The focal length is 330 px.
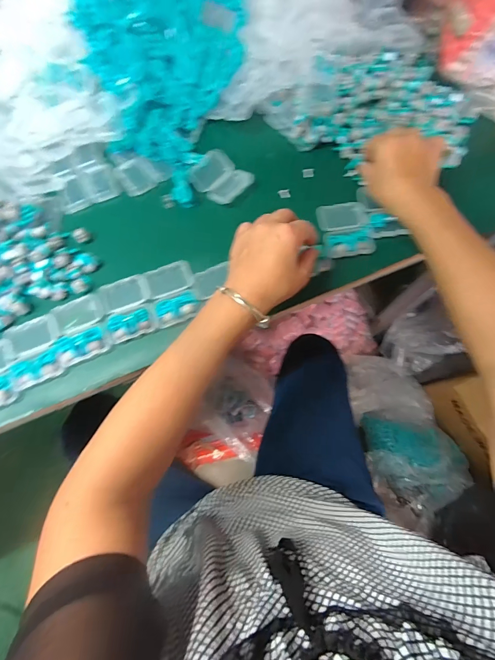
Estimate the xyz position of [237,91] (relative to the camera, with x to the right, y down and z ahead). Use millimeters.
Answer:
(-13, -330, 455)

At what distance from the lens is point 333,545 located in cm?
30.3

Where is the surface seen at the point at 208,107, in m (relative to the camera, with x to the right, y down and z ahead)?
(-0.056, -0.317, 0.469)

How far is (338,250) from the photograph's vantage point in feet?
1.348

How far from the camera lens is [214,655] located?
198mm

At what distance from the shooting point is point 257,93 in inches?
18.01

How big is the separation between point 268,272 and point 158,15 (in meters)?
0.412

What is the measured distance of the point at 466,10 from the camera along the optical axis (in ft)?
1.488

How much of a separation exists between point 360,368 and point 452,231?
773 millimetres

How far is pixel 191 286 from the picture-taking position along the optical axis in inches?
15.98

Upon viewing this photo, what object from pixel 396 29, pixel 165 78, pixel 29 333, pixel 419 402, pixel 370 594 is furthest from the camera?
pixel 419 402

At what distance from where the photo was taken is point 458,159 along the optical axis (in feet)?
1.521

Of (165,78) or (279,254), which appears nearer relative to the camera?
(279,254)

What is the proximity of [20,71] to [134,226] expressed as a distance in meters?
0.327

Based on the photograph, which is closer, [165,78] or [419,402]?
[165,78]

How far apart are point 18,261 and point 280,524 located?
42.7cm

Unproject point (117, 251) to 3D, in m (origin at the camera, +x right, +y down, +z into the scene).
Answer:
(-0.171, -0.103, 0.432)

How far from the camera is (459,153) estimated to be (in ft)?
1.510

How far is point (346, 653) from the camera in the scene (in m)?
0.191

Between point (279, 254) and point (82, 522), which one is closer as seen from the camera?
point (82, 522)

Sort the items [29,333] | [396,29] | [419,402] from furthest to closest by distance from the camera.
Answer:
[419,402] → [396,29] → [29,333]

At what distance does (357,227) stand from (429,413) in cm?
80.0

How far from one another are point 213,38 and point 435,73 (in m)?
0.343
